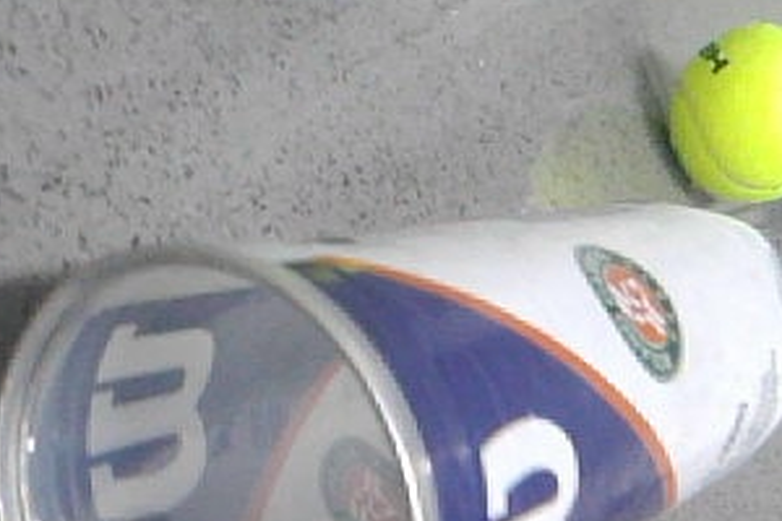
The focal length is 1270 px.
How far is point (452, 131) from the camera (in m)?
0.360
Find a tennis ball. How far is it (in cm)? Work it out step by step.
Location: (759, 108)
Edge pixels: (759, 24), (759, 199)
Size in pixels = 199 - 24 = 175 px
Actual size: about 6.3 cm
Distance from the camera = focal length * actual size / size in pixels = 1270 * 6.3 / 175 = 45.7 cm
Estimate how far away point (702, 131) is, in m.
0.477
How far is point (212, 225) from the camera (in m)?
0.262
